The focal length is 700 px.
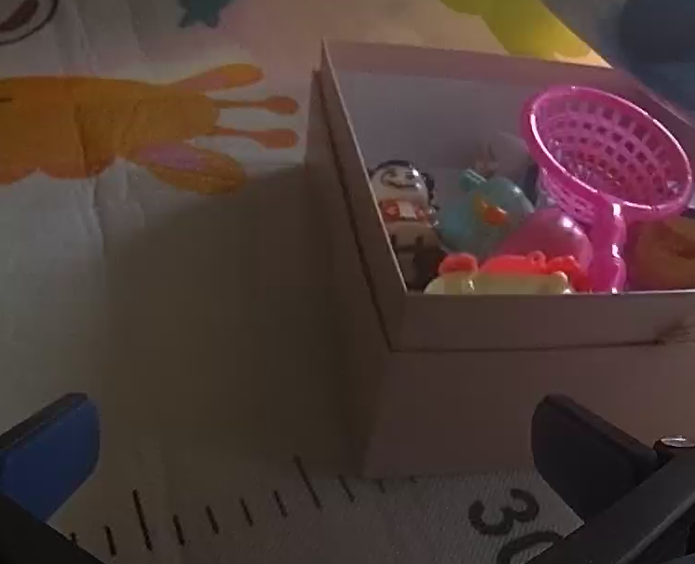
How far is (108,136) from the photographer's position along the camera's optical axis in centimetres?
35.7

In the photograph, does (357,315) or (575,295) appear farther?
(357,315)

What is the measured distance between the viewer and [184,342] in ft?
0.793

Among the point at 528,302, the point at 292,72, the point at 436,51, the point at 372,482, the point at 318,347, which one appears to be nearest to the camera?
the point at 528,302

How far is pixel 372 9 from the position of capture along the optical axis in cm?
47.5

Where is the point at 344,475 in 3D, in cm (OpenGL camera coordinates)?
(-0.1, -5.8, -20.4)

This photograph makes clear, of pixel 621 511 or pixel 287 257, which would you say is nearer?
pixel 621 511

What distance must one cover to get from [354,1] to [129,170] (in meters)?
0.238

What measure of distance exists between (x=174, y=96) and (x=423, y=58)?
16.9 centimetres

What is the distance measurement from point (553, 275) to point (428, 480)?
0.074 metres

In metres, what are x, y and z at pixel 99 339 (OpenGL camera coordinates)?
(-0.087, -0.021, -0.236)

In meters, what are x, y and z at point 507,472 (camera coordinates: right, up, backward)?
(0.050, -0.060, -0.211)

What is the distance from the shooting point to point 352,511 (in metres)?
0.194

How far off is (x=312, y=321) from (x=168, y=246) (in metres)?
0.073

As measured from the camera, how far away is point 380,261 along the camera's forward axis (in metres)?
0.190

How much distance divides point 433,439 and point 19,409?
5.12 inches

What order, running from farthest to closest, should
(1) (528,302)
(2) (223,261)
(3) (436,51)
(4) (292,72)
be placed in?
(4) (292,72)
(3) (436,51)
(2) (223,261)
(1) (528,302)

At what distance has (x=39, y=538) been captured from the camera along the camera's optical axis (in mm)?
73

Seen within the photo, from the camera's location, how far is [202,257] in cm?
28.2

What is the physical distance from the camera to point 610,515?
0.264 feet

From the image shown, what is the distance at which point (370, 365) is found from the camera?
19.2 cm

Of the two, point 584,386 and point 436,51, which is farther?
point 436,51

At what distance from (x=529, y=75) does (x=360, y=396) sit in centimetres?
21.4
